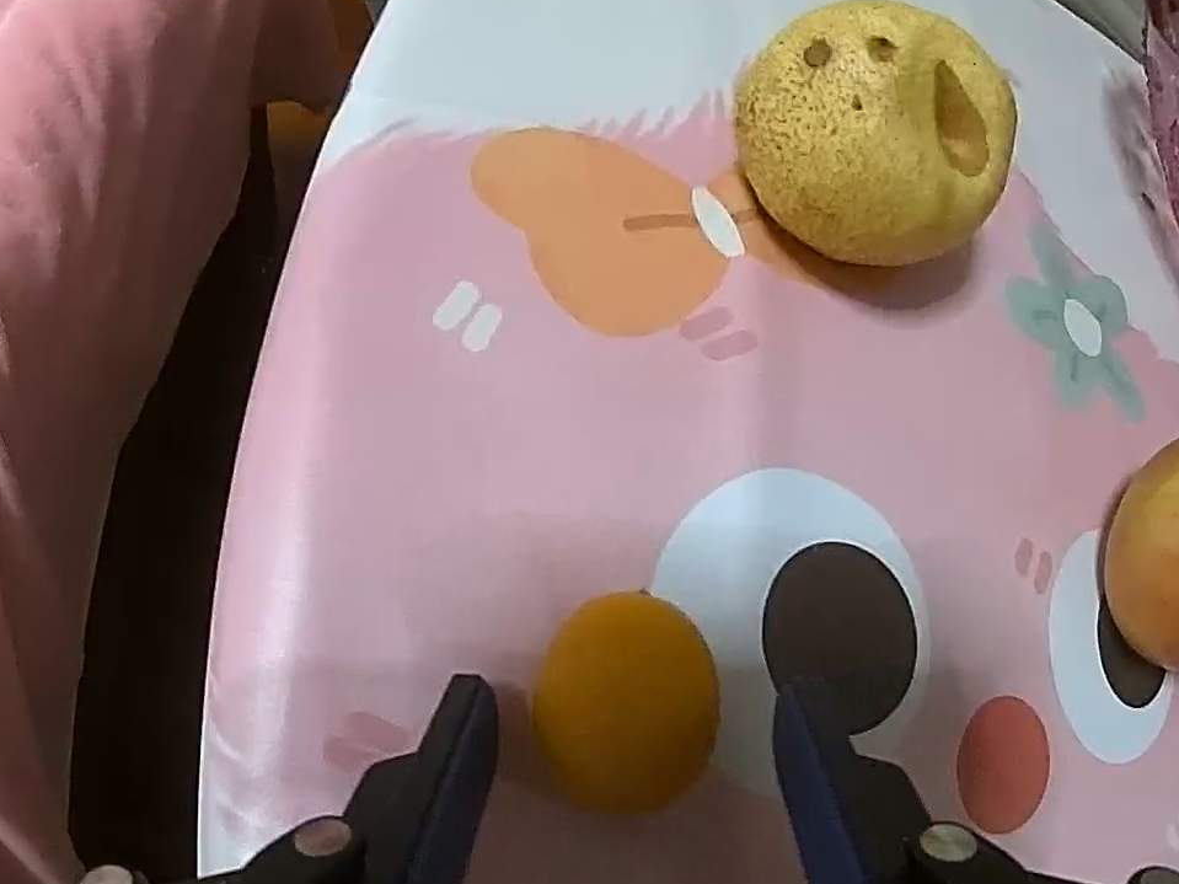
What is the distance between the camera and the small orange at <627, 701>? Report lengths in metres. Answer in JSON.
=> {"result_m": 0.112}
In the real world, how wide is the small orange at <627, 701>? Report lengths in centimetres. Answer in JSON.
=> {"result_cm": 3.0}
